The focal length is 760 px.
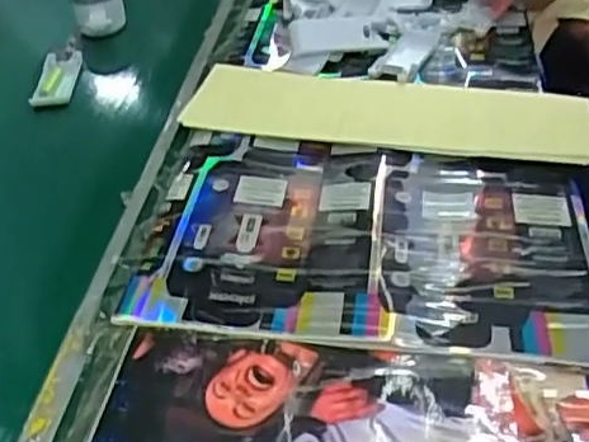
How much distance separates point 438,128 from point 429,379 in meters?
0.249

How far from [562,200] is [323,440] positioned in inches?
11.00

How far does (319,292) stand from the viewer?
522 mm

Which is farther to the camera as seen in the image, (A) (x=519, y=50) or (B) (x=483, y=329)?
(A) (x=519, y=50)

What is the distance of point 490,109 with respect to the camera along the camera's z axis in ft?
2.231

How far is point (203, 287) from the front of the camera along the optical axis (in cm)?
52.8

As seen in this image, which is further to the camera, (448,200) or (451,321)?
(448,200)

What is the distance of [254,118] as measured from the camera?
2.227 ft

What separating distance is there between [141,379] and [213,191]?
19.7cm

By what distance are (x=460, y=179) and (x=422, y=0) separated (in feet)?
1.074

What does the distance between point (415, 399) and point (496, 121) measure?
0.296 m

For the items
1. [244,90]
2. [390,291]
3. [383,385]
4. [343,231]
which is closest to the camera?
[383,385]

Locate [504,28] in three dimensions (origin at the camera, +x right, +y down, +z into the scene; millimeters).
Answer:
(219, -201, 807)

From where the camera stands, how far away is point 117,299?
52.7cm

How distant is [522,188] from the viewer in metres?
0.605

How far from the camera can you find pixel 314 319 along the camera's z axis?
50.1 centimetres

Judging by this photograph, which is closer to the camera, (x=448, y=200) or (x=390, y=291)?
(x=390, y=291)

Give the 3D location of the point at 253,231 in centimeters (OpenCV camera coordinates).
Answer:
(-3.1, 0.8, 57.5)

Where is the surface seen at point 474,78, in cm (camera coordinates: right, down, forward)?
(17.1, -13.7, 73.6)

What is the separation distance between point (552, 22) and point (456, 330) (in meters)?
0.456

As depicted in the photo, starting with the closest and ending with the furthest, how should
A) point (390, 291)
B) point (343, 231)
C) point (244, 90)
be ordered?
point (390, 291) < point (343, 231) < point (244, 90)

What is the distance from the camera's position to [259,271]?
54.2 cm

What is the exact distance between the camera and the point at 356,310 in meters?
0.503
